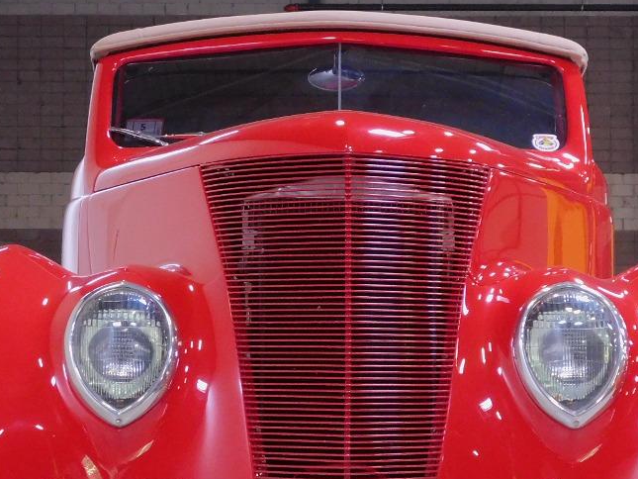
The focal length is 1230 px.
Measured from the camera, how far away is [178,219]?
3.03m

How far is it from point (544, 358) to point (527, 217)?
565 millimetres

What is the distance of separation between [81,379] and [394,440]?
27.2 inches

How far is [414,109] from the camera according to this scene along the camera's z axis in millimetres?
3906

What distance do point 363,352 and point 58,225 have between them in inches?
587

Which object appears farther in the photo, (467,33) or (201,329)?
(467,33)

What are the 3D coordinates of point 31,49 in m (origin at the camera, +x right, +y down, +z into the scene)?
(-4.15, -2.72, 17.96)

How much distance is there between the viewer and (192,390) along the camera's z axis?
268cm

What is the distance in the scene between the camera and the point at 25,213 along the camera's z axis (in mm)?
17756

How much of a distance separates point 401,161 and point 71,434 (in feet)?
3.10

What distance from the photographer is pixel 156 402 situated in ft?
8.75

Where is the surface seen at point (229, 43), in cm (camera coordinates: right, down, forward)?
(-29, -63, 403)

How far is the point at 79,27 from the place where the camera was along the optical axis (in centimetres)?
1791

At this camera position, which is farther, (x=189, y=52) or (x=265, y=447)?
(x=189, y=52)

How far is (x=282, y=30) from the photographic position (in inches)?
153

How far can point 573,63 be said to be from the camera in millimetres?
4187

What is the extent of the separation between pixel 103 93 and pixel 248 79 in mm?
532

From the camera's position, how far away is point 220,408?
2.66 meters

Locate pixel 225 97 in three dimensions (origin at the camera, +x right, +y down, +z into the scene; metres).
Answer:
(-0.30, -0.46, 4.01)

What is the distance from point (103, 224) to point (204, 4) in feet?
47.9

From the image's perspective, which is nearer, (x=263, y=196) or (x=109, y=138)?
(x=263, y=196)
